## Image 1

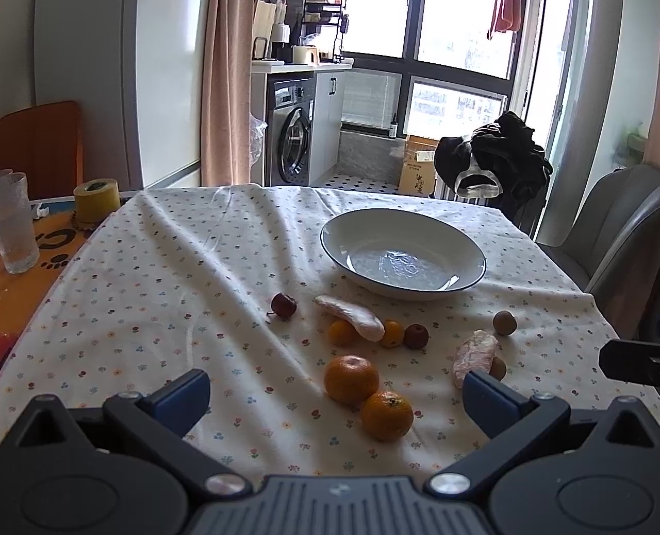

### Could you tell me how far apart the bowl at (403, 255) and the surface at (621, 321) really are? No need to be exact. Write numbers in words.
One hundred nineteen centimetres

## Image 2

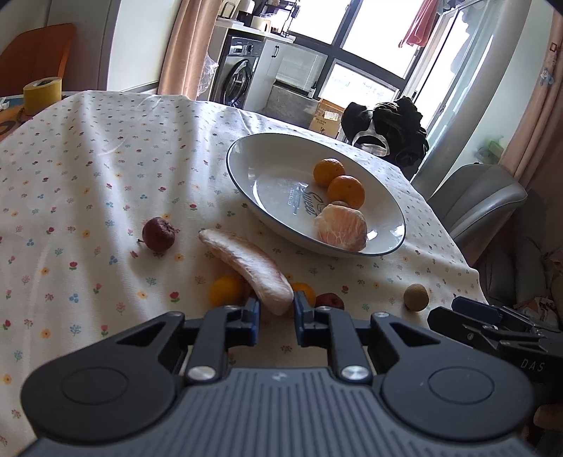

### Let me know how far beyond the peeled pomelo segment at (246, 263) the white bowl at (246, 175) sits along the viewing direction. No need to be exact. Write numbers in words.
Eleven centimetres

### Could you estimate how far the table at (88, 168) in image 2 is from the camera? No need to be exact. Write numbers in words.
Twenty centimetres

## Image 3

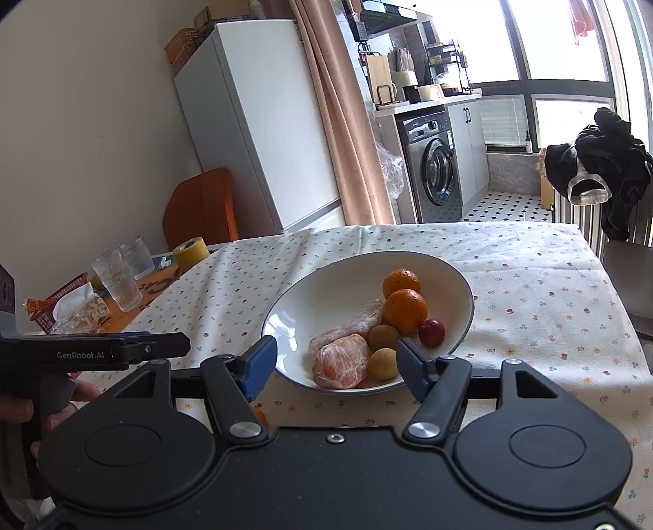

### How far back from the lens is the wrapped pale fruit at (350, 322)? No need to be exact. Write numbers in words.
Thirty centimetres

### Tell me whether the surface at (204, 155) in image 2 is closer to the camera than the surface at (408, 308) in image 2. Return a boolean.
False

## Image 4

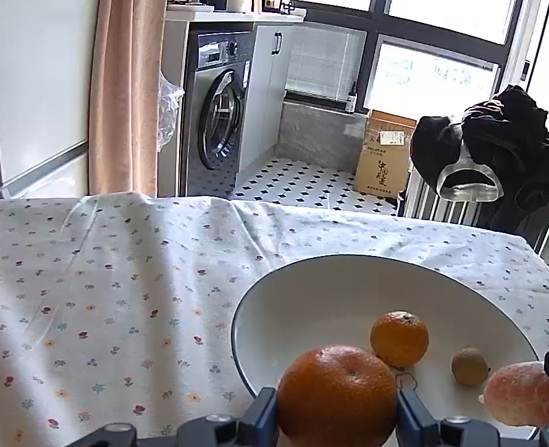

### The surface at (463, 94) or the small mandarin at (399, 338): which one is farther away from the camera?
The surface at (463, 94)

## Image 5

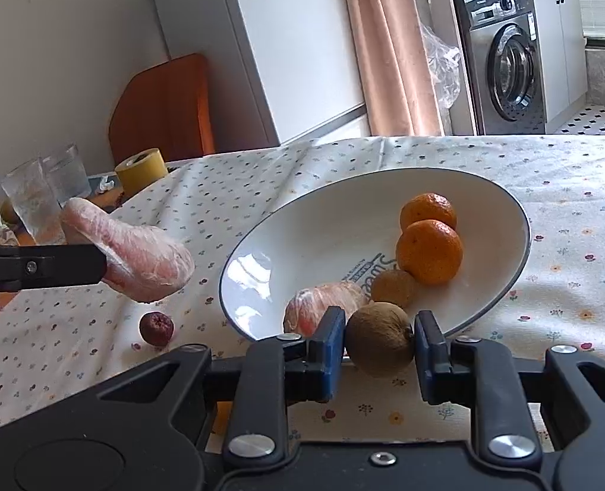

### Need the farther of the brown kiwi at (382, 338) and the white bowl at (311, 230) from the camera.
The white bowl

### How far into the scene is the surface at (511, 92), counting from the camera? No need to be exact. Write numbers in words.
One hundred sixty-nine centimetres

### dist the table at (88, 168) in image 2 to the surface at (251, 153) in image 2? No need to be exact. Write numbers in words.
Eighteen centimetres

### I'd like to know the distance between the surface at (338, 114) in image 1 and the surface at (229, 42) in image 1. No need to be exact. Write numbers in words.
One hundred sixty-nine centimetres

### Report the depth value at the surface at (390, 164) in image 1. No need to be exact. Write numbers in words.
Two hundred ninety-six centimetres

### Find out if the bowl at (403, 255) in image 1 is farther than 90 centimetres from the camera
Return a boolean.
False

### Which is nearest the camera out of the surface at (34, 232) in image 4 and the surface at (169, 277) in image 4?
The surface at (169, 277) in image 4

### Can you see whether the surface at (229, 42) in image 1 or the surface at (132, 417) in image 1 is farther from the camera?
The surface at (229, 42) in image 1

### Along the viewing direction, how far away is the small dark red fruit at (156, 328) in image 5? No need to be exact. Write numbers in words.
Thirty-two centimetres

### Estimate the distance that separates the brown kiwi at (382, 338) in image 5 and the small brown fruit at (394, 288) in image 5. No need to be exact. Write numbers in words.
Fourteen centimetres

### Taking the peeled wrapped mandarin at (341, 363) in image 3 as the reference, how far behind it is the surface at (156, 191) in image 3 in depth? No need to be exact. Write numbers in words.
One hundred three centimetres

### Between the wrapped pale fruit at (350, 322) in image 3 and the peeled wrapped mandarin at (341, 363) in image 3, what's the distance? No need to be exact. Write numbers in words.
Eight centimetres

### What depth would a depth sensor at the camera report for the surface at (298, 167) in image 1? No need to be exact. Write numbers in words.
Two hundred twenty-three centimetres

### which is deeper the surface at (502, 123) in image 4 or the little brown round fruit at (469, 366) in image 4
The surface at (502, 123) in image 4

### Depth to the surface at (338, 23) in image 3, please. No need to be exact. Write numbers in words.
One hundred centimetres

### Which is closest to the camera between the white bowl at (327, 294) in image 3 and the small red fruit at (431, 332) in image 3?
The small red fruit

